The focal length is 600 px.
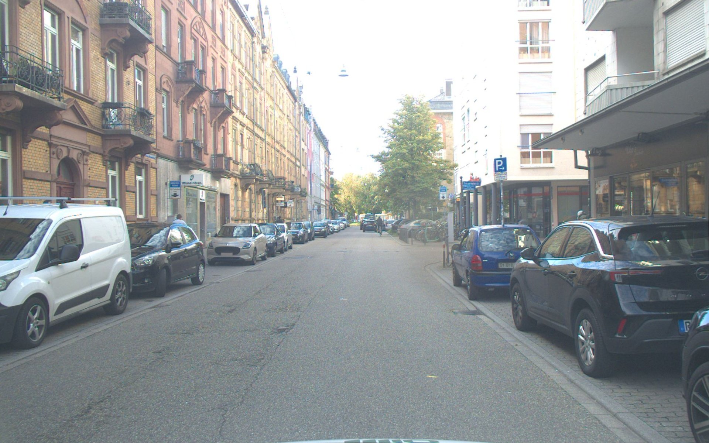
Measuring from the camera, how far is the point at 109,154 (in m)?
20.4

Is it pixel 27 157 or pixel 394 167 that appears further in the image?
pixel 394 167

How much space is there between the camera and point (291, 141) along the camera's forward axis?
7071 cm

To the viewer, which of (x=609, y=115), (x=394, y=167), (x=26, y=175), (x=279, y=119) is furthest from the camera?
(x=279, y=119)

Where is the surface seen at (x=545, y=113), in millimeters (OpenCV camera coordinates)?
(10254, -5519, 32965)

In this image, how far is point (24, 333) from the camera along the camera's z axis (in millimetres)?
7346

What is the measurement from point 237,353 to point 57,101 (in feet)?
37.7

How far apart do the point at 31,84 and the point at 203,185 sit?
1403cm

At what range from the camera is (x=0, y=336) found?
22.9 feet

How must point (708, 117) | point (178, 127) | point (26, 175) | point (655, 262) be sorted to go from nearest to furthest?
point (655, 262)
point (708, 117)
point (26, 175)
point (178, 127)

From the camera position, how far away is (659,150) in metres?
15.2

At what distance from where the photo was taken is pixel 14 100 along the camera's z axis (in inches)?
540

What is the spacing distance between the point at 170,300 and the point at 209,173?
22.1 metres

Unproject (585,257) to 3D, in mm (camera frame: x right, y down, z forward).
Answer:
(2309, 390, 6105)

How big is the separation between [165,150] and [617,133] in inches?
737

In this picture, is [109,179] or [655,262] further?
[109,179]

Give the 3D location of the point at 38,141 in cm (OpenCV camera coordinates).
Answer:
(-878, -198, 1629)

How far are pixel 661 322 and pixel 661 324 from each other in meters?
0.02

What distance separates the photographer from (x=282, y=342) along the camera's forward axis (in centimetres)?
744

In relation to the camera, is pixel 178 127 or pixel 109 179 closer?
pixel 109 179

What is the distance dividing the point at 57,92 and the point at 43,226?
355 inches

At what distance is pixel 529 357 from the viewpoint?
22.0 feet

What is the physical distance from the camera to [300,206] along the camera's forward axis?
78.9 meters
